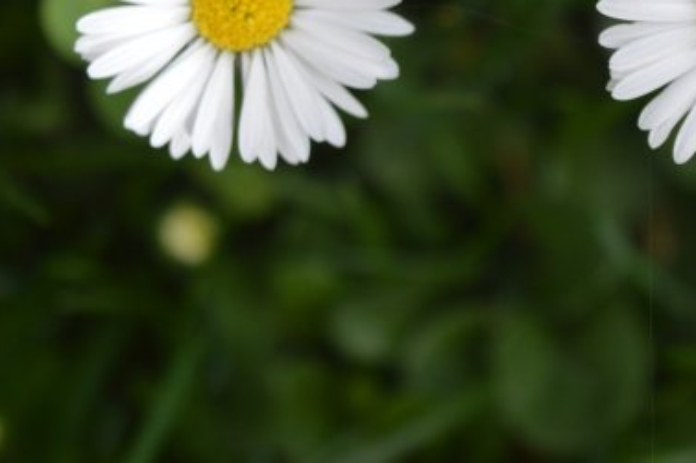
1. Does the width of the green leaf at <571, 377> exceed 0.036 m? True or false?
False
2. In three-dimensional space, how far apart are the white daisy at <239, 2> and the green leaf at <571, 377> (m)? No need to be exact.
0.06 m
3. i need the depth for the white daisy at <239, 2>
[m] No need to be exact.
0.14 m
